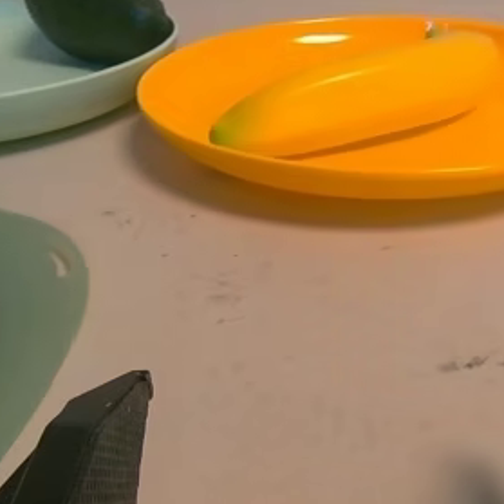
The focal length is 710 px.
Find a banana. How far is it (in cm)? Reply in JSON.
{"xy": [416, 84], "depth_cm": 25.7}
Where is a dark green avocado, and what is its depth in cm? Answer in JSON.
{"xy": [94, 6], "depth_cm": 33.2}
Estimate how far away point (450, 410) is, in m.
0.163
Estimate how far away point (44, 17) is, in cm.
35.2
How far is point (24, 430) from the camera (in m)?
0.165
